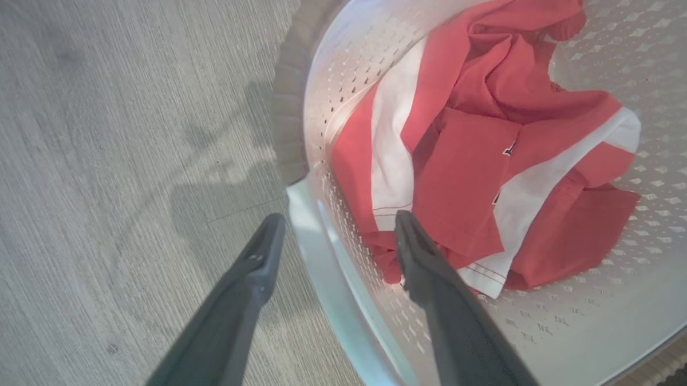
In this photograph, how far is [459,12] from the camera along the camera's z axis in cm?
18.4

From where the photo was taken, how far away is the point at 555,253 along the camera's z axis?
20.0cm

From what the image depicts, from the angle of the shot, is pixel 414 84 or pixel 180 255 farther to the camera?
pixel 180 255

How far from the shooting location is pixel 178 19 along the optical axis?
0.21 m

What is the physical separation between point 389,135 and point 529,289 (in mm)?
152

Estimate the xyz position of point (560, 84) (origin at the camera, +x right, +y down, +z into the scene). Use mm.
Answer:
(201, -101, 247)

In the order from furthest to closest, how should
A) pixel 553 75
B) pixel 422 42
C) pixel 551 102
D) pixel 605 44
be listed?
pixel 553 75 → pixel 605 44 → pixel 422 42 → pixel 551 102

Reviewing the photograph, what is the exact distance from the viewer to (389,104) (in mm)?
191

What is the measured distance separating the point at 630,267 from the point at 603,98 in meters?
0.11

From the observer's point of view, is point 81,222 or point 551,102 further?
point 81,222

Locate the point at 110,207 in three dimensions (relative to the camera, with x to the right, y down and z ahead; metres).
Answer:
(-0.192, 0.012, 0.230)

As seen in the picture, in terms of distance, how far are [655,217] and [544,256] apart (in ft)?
0.27

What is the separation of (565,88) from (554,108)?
0.412ft

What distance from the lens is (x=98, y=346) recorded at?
0.25 m

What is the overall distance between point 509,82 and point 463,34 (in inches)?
1.74

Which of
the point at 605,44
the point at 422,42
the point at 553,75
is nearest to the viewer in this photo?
the point at 422,42

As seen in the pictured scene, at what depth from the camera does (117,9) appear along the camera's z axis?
0.674ft

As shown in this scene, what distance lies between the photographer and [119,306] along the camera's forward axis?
24.3cm

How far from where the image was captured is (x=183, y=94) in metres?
0.22

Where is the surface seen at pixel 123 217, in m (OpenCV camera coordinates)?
(-0.183, 0.020, 0.232)

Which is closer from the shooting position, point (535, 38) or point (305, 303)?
point (535, 38)

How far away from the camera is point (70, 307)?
0.784 feet

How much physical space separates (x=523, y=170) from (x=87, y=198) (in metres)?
0.33
